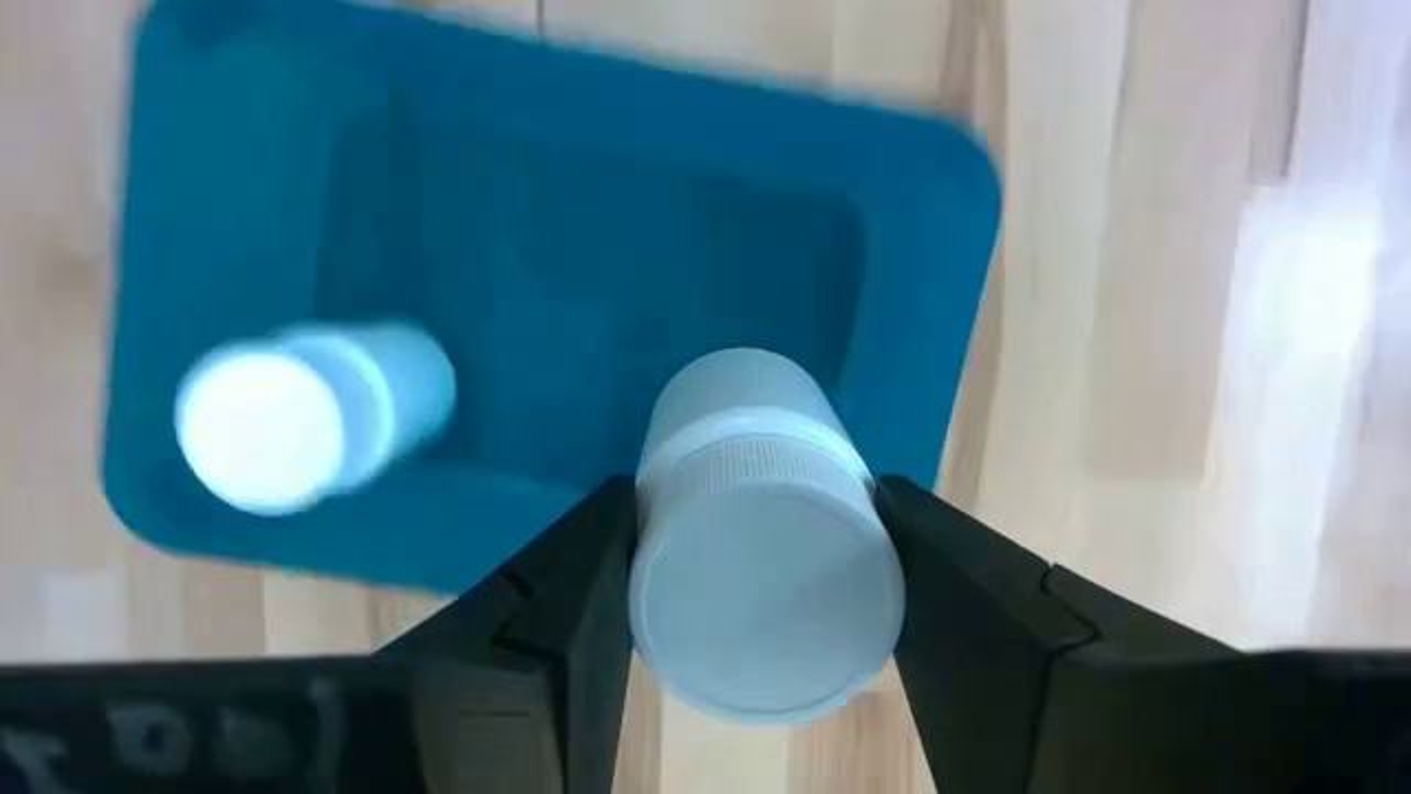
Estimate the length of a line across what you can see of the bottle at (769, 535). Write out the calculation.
True size ≈ 3.0 cm
Edges: (640, 535), (887, 535)
Apparent size = 887 - 640 = 247 px
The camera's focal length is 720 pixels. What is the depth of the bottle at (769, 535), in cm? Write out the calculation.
Depth = focal length × true size / apparent size = 720 × 3.0 / 247 = 8.7 cm
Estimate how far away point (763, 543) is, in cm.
8.6
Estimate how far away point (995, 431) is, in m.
0.235
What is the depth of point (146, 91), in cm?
14.8
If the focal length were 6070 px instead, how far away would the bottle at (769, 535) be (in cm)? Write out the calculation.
Depth = focal length × true size / apparent size = 6070 × 3.0 / 247 = 73.7 cm
